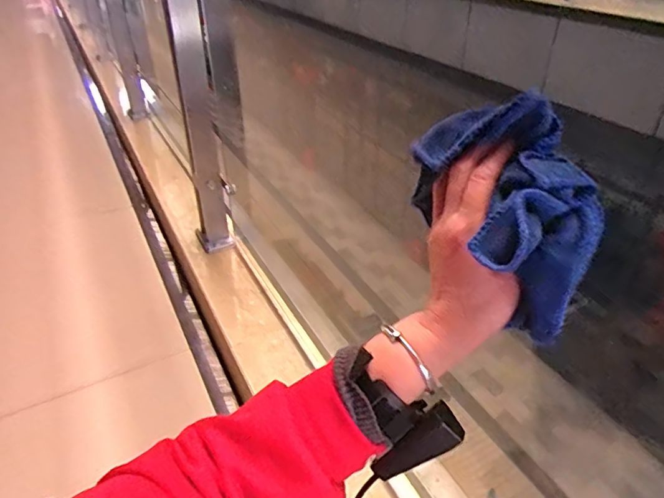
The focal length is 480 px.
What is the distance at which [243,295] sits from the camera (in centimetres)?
110.7

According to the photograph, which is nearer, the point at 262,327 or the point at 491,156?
the point at 491,156

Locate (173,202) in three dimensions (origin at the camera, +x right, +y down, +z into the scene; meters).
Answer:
(-0.460, -0.135, 1.392)

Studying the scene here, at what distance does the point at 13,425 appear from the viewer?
100.0 centimetres

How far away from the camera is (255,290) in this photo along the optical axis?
1.117 m

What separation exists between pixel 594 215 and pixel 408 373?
0.523ft

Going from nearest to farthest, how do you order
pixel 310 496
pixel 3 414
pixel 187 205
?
pixel 310 496 < pixel 3 414 < pixel 187 205

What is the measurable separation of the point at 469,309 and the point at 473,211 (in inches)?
2.56

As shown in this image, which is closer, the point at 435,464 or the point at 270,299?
the point at 435,464

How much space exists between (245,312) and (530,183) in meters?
0.849

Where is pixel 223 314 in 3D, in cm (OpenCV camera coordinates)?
(-24.3, 14.6, 107.3)

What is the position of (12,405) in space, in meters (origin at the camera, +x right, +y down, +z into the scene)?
(-0.668, 0.328, 1.005)

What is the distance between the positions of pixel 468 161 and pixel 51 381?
3.483 ft

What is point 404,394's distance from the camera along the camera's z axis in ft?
1.111

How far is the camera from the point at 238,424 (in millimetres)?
333

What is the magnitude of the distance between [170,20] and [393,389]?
3.230ft

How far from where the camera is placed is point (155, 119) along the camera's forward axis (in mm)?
2088

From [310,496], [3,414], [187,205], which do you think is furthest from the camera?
[187,205]

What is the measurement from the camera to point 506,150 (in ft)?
1.082

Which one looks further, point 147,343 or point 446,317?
point 147,343

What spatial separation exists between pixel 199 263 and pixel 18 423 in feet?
1.683

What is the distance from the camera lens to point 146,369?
1115mm

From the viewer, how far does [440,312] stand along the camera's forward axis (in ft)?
1.090
